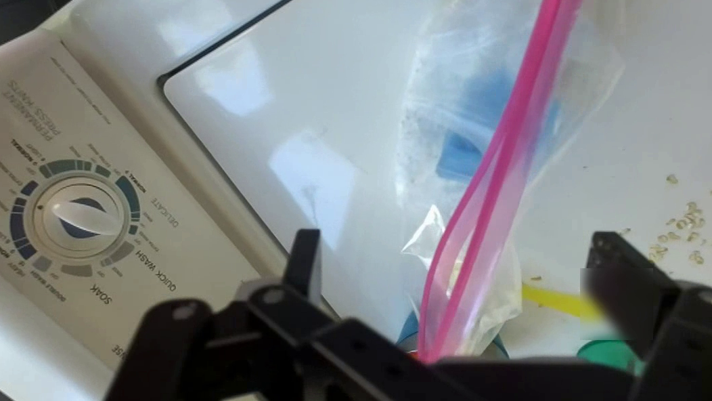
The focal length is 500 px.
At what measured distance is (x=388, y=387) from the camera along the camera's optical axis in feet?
0.26

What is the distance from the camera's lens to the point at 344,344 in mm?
91

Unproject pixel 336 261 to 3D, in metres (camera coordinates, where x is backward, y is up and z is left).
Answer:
(-0.515, -0.063, 0.020)

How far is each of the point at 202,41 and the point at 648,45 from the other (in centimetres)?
34.1

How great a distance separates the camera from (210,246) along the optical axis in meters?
0.47

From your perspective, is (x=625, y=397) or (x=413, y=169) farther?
(x=413, y=169)

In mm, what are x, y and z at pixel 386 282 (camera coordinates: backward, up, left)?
(-522, -86, -32)

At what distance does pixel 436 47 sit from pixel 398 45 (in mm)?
29

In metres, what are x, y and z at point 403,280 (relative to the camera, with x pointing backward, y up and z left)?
(-0.515, -0.082, -0.049)

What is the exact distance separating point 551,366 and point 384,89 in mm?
331

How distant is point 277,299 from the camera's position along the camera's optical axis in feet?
0.37

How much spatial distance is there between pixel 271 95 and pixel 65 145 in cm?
16.5

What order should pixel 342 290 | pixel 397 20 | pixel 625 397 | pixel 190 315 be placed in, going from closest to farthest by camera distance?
pixel 625 397
pixel 190 315
pixel 397 20
pixel 342 290

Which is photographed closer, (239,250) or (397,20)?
(397,20)

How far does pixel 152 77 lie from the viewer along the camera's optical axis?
0.43 metres

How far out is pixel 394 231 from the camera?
479 mm

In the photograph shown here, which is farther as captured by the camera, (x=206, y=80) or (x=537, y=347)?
(x=537, y=347)

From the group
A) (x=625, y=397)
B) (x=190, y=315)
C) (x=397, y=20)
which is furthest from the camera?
(x=397, y=20)

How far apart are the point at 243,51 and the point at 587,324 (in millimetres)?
428

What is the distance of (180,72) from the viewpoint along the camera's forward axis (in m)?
0.42

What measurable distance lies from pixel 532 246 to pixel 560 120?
0.427ft

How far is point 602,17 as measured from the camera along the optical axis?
1.149 feet

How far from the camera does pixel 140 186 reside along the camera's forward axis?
0.43 meters
